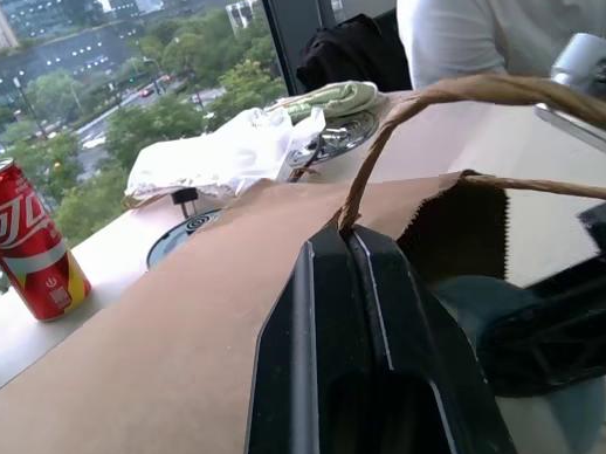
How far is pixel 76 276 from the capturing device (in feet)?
1.49

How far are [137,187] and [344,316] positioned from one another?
0.60 meters

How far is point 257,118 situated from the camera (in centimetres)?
64.1

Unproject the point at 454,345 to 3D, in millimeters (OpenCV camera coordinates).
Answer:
(21, 17, 65)

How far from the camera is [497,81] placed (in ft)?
0.28

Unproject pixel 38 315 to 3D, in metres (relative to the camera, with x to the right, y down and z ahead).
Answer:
(-0.255, 0.085, 0.443)

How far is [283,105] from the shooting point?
0.68 metres

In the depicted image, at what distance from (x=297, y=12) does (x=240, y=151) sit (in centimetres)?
55.1

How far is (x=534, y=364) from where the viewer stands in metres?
0.15

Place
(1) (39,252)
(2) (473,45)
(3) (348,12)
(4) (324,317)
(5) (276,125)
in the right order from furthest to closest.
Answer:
(3) (348,12) → (2) (473,45) → (5) (276,125) → (1) (39,252) → (4) (324,317)

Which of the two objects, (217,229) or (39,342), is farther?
(39,342)

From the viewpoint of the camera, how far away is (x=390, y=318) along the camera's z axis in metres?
0.07

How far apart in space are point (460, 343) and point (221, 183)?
490mm

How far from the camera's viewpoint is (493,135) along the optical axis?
1.697 ft

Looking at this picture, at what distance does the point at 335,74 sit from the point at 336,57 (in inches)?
1.18

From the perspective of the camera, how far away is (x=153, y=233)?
21.74 inches

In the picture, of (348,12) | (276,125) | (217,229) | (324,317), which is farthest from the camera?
(348,12)

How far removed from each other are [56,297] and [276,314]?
0.44 m

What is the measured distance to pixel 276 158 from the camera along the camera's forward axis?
21.32 inches

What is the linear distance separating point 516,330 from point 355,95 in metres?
0.58

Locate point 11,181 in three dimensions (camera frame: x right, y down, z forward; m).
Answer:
(-0.255, -0.039, 0.401)

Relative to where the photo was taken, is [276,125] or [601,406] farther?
[276,125]

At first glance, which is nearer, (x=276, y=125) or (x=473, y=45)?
(x=276, y=125)
